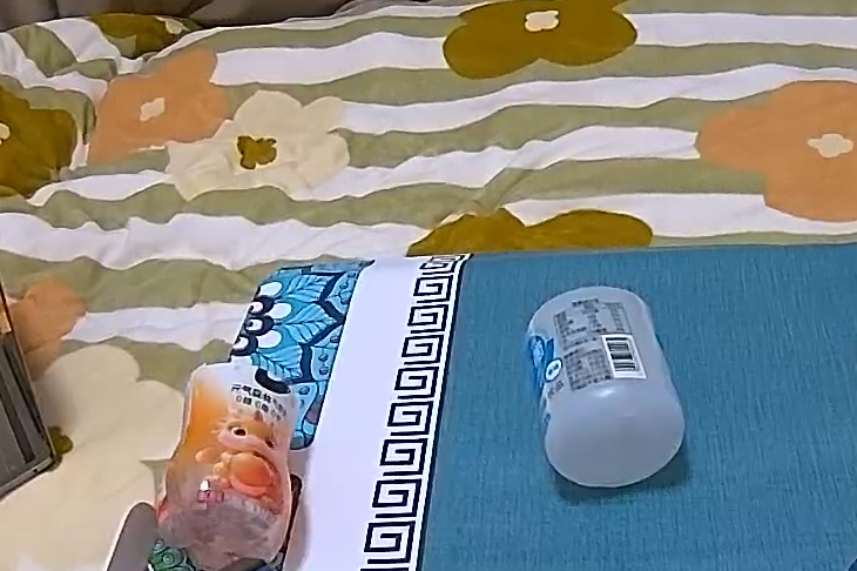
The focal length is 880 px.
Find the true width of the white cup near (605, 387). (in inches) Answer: 2.2 in
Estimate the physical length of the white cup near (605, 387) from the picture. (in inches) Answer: 3.6 in
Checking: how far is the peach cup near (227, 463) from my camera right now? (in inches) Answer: 13.5 in
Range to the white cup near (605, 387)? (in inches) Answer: 13.9 in
